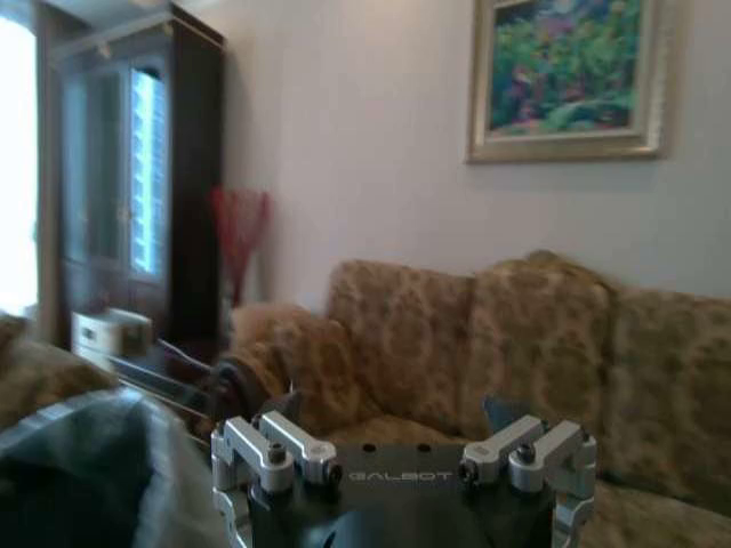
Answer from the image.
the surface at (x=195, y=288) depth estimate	2.58 m.
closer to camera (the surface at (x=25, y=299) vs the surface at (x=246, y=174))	The surface at (x=246, y=174).
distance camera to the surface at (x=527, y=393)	1.44 m.
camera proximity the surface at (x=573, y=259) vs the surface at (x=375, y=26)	The surface at (x=573, y=259).
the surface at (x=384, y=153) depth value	2.11 m.
